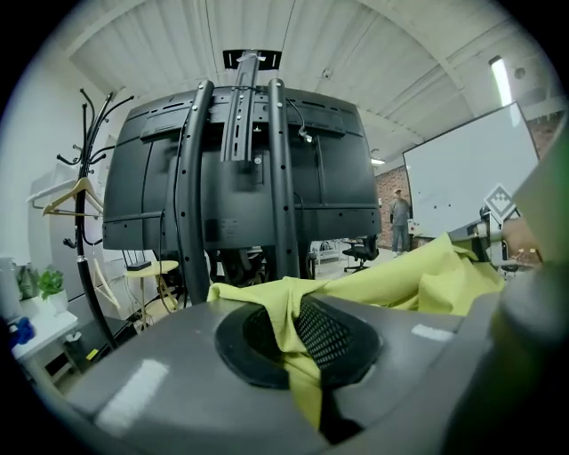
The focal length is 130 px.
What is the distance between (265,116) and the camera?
0.31m

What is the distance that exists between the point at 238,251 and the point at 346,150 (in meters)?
1.38

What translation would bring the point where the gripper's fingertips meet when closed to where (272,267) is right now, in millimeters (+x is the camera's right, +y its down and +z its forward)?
(-154, 366, 1181)

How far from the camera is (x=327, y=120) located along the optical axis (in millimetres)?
354

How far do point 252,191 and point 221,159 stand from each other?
0.375 ft

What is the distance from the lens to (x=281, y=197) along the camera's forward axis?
0.27 meters

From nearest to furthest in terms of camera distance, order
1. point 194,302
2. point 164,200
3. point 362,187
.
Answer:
point 194,302
point 164,200
point 362,187

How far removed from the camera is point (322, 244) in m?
3.80

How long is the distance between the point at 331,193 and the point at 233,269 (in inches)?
54.43

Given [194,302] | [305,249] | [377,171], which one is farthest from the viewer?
[377,171]

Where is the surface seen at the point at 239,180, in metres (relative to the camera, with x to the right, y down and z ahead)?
(-0.130, -0.123, 0.347)

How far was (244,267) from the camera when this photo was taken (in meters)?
1.49

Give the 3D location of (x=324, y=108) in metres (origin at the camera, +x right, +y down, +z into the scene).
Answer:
(0.122, -0.387, 0.354)

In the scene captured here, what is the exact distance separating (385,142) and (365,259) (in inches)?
109.18

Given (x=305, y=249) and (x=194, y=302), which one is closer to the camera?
(x=194, y=302)

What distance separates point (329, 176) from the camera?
43.8 cm

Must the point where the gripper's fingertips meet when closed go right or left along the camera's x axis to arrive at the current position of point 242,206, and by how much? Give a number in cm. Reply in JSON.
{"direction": "left", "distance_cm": 12.8}

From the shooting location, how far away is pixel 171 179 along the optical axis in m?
0.31

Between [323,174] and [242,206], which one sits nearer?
[242,206]

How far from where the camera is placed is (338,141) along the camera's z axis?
45.2cm

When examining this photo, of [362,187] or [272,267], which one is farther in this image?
[272,267]

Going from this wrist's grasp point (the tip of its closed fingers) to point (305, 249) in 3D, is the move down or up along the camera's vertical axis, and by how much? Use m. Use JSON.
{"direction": "down", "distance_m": 0.168}

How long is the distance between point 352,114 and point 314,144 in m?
0.32

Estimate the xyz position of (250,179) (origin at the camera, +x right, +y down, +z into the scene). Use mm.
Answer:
(-102, -129, 353)

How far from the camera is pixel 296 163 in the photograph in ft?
1.36

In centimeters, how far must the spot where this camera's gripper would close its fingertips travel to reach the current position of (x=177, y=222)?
27.0

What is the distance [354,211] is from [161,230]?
61.4 centimetres
